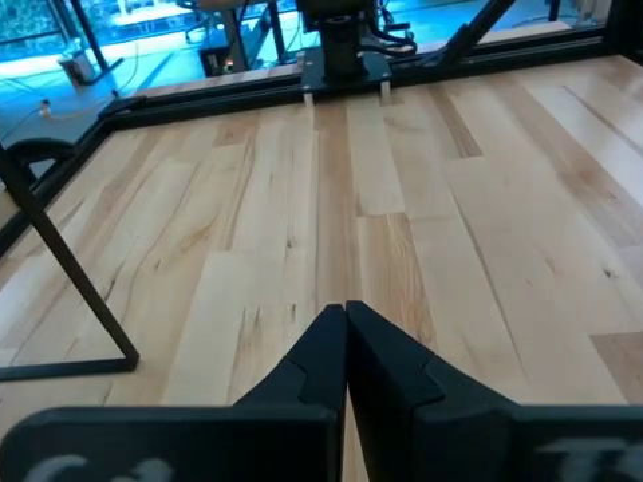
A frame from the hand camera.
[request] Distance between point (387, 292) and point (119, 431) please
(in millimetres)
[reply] approx. 286 mm
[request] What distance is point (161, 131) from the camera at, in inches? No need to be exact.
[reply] approx. 24 in
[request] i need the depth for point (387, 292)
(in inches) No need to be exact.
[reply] approx. 12 in
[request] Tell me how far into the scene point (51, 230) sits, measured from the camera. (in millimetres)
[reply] approx. 220 mm
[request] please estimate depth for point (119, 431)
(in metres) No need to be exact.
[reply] approx. 0.03 m
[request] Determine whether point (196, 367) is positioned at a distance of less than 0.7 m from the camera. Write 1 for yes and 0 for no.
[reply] 1
